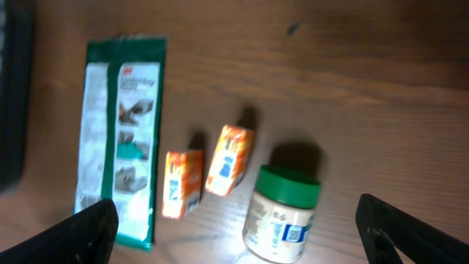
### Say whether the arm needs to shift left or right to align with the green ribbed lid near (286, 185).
Pretty sure it's right.

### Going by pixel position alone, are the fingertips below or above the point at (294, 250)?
In the photo, the fingertips are above the point at (294, 250).

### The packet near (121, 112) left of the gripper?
Yes

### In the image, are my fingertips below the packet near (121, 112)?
Yes.

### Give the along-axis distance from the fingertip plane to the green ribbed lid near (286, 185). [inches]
Approx. 4 in.

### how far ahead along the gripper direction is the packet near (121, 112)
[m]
Something like 0.24 m.

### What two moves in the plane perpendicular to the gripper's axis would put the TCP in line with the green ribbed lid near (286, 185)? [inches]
Move the gripper 2 in right and 3 in down.

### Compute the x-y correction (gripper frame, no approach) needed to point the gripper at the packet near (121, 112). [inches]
Aligning the claw with the packet near (121, 112) in the gripper's frame takes 6 in left and 2 in down.

